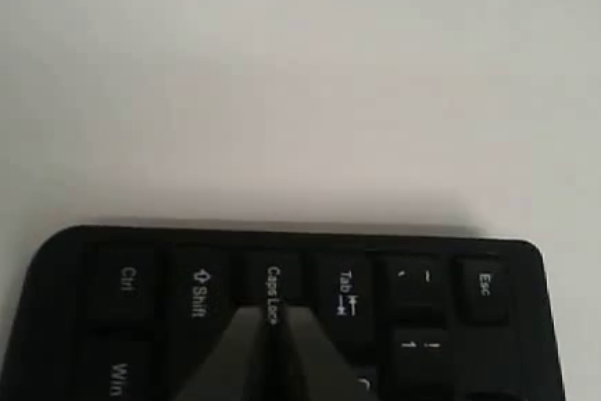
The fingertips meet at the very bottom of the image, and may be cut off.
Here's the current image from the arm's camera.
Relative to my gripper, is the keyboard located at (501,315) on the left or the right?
Right

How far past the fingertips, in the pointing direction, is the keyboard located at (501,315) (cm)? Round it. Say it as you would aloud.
Six centimetres

